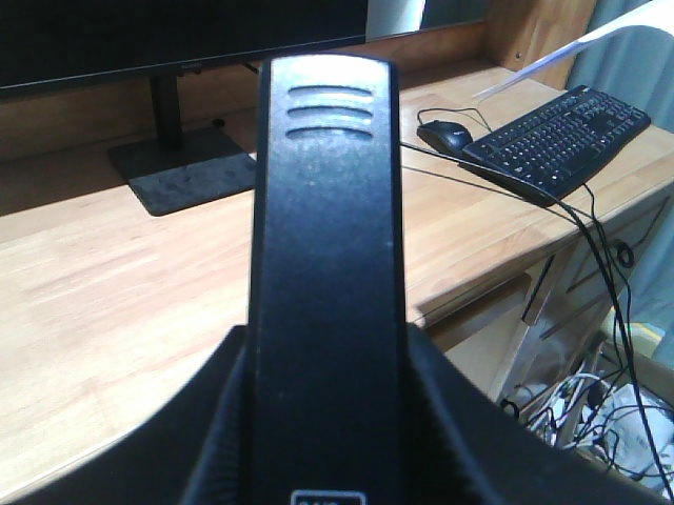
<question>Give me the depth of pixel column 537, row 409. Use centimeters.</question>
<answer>125.9</answer>
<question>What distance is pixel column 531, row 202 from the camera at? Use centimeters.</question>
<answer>76.3</answer>
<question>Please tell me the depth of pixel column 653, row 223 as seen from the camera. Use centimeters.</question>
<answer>97.3</answer>
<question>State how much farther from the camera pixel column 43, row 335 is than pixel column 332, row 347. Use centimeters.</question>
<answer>39.6</answer>
